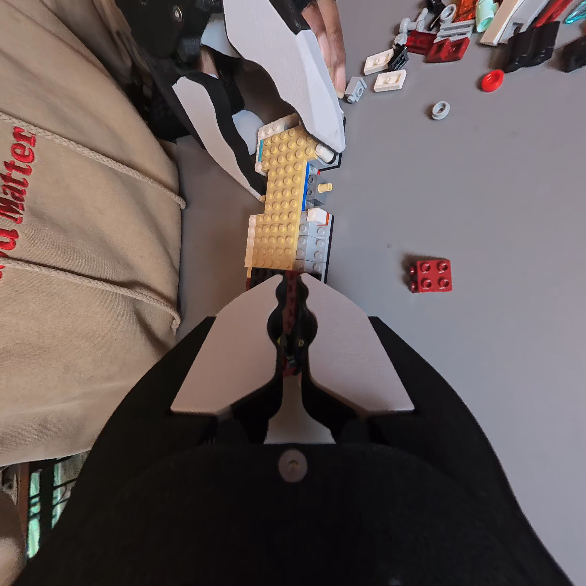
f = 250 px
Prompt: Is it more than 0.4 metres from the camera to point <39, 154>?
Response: No.

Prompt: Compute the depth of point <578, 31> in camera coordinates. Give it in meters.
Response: 0.099 metres.

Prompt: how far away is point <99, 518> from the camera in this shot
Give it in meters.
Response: 0.043 metres.

